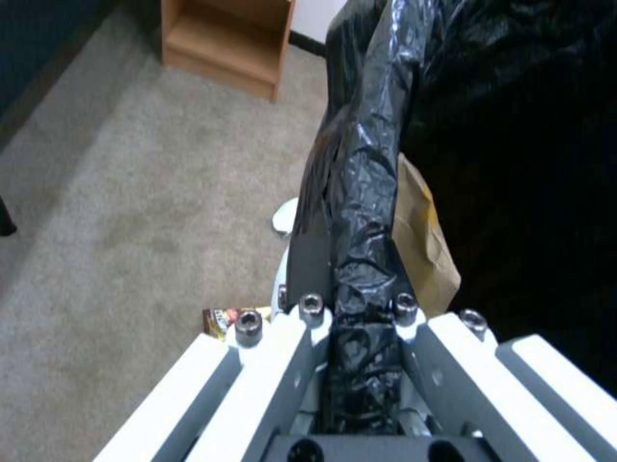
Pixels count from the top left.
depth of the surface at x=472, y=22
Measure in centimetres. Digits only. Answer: 16.9
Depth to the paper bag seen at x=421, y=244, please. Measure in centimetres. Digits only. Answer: 20.3
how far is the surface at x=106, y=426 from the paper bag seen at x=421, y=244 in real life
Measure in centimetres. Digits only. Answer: 57.1
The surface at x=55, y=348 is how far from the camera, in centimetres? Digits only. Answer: 55.0
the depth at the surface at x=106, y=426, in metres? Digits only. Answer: 0.517
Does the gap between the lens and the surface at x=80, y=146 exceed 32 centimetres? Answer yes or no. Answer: yes
